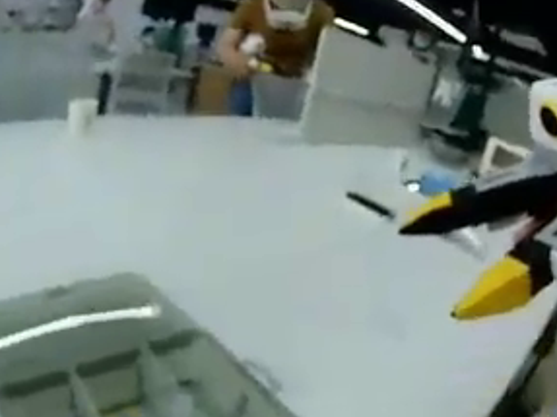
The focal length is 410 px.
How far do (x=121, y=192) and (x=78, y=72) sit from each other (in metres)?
0.798

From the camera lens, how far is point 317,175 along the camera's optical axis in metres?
0.931

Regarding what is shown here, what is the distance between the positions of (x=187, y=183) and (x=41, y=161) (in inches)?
11.48

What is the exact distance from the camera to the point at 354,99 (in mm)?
1331

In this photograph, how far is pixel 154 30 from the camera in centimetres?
368.5

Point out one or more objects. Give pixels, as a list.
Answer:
- clear box (134,406)

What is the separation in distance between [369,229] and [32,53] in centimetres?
109.3

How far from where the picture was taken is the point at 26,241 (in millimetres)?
430

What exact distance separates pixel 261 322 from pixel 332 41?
39.81 inches

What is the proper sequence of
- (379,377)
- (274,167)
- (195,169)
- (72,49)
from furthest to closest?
(72,49) > (274,167) > (195,169) > (379,377)

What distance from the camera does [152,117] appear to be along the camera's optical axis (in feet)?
3.964

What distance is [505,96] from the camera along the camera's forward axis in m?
4.507

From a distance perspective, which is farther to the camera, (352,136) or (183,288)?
(352,136)

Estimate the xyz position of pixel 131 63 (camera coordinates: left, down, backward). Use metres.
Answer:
(0.978, -1.005, -2.546)

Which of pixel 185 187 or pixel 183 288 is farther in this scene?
pixel 185 187

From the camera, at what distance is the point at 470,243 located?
2.353ft

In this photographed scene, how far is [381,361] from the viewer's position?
0.369 meters

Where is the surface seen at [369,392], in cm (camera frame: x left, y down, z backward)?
(-8.0, 15.8, -32.6)
